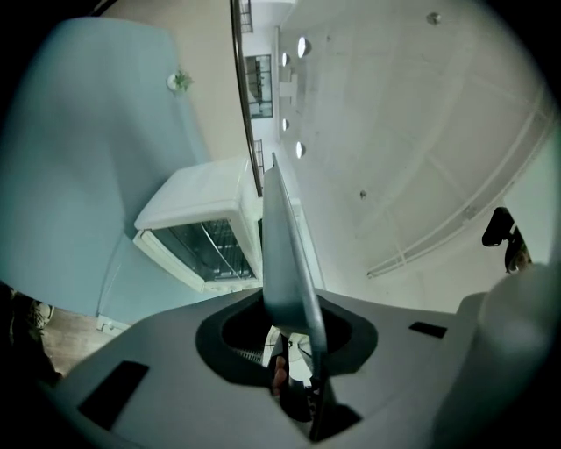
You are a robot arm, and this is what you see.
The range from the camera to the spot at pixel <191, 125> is 41.8 centimetres.
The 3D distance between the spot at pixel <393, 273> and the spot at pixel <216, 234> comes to 319.7 centimetres.
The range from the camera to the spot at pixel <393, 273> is 216.7 centimetres.
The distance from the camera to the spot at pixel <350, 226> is 375.2 centimetres.
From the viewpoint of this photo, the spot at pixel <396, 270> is 207.3 centimetres away.
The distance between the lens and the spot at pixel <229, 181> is 27.4 centimetres.
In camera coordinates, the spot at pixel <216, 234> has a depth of 59.6 centimetres.
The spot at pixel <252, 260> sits 33.5 centimetres from the camera.
